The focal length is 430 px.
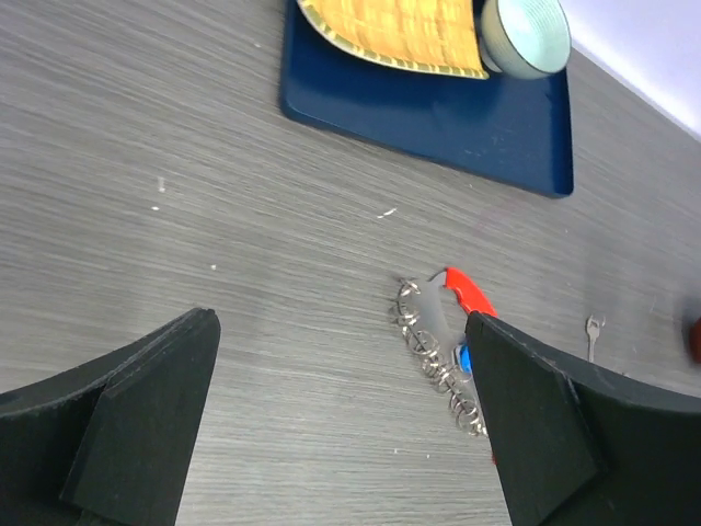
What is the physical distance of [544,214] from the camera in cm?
48.9

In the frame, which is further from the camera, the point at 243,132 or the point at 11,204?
the point at 243,132

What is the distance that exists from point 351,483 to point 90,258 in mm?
246

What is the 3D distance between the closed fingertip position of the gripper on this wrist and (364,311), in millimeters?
209

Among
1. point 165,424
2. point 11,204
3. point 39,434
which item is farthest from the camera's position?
point 11,204

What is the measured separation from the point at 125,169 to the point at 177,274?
0.257 ft

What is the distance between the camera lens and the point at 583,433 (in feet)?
0.252

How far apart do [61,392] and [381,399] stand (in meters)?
0.300

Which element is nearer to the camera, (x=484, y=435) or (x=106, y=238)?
(x=106, y=238)

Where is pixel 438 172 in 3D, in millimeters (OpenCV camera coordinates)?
(85, -90, 420)

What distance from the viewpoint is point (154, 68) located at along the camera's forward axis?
0.305 metres

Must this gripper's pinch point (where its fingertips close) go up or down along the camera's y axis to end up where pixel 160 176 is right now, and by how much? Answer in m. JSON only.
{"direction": "up", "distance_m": 0.079}

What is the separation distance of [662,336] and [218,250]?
0.583 metres

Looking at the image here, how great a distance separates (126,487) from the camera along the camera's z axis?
87mm

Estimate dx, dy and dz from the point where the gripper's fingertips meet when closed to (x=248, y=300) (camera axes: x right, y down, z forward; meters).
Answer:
(-0.072, 0.007, 0.163)

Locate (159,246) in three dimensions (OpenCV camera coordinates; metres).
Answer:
(-0.130, -0.013, 0.289)

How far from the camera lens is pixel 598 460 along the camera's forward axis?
72mm

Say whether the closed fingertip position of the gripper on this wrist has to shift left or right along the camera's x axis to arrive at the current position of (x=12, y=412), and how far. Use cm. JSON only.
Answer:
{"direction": "left", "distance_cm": 4.4}

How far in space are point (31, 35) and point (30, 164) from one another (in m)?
0.086

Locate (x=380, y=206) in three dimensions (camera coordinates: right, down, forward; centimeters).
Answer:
(2.6, -5.2, 38.0)

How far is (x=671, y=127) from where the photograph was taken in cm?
66.9

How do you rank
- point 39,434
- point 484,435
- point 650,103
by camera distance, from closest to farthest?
1. point 39,434
2. point 484,435
3. point 650,103

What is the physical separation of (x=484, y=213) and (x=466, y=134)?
0.084 meters

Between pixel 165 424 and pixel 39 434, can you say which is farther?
pixel 165 424

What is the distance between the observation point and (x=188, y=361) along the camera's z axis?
0.121 m

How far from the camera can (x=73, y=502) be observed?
7.1cm

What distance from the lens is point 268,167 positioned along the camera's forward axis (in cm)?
33.5
